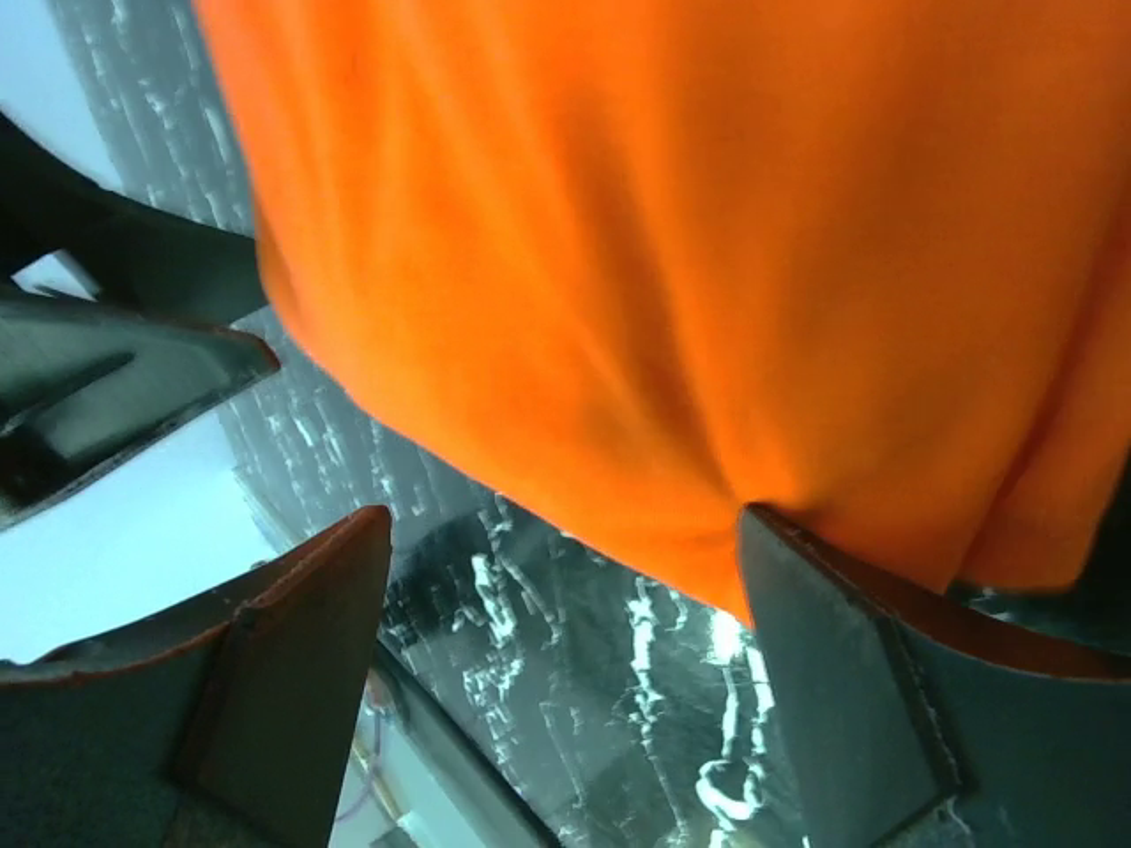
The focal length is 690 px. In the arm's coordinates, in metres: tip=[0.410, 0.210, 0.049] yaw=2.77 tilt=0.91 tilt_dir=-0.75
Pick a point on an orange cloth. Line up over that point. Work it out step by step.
Orange cloth: at (674, 264)
Going straight down, the gripper lands at: (599, 502)
Gap right in the image ≈ 0.014 m
Gap up in the image ≈ 0.058 m
Image right, in the arm's axes = (cos(yaw), sin(yaw)) = (cos(2.77), sin(2.77)) = (-0.932, 0.363)
Image up, in the arm's axes = (-sin(yaw), cos(yaw)) = (-0.363, -0.932)
Move = gap right · image right + gap up · image up = 0.014 · (-0.932, 0.363) + 0.058 · (-0.363, -0.932) = (-0.034, -0.049) m
New position = tip + move = (0.410, 0.210) + (-0.034, -0.049) = (0.376, 0.161) m
Distance to move = √((-0.034)² + (-0.049)²) = 0.060 m
Lined up before the move (within 0.02 m)? 0.060 ≥ 0.02, so no
